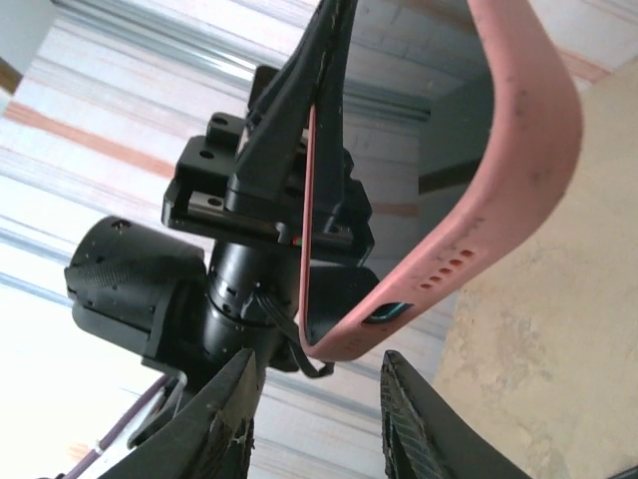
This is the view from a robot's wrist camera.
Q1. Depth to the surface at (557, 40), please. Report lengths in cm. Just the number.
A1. 50.2

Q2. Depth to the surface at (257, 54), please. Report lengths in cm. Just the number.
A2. 76.8

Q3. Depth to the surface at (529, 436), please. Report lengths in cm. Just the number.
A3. 42.0

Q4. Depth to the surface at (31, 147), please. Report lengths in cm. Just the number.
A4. 74.7

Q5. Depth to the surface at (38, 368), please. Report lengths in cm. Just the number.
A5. 69.5

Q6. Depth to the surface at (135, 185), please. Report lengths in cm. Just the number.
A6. 75.6

